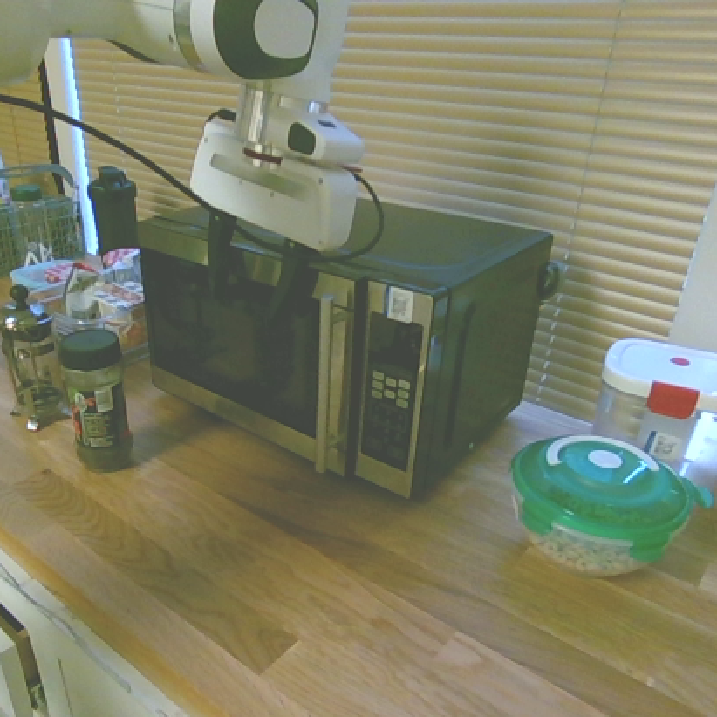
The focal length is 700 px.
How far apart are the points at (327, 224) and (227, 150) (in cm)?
14.9
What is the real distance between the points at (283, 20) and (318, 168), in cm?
12.0
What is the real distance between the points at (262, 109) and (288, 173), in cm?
6.0
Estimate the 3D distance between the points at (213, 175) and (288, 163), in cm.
11.5
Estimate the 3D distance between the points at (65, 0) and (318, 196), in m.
0.25
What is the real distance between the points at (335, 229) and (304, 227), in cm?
3.2
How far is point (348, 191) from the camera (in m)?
0.64
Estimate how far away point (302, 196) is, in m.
0.65
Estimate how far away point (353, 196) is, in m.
0.64
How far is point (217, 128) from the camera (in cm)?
71.0
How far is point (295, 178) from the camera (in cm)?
65.3
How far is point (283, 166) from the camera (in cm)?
65.2
